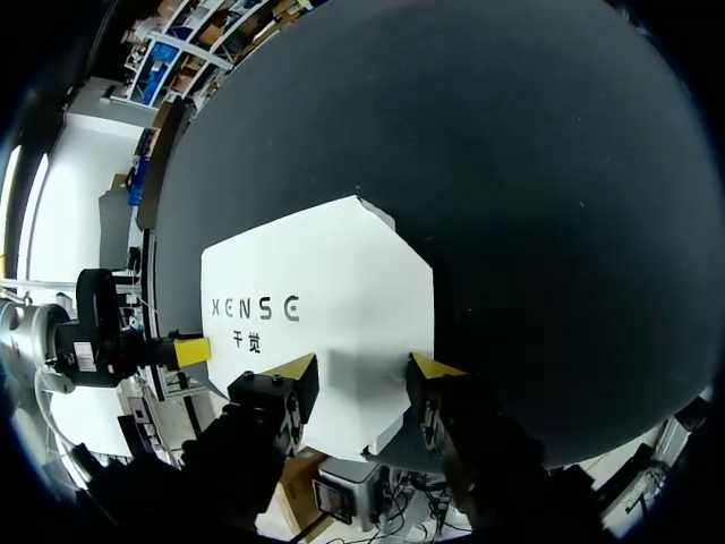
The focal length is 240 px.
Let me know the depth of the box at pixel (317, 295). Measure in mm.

122 mm

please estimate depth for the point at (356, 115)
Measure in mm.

171 mm

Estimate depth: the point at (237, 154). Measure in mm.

268 mm

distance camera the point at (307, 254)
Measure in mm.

129 mm

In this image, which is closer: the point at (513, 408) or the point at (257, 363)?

The point at (513, 408)

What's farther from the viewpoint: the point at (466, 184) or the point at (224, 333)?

The point at (224, 333)

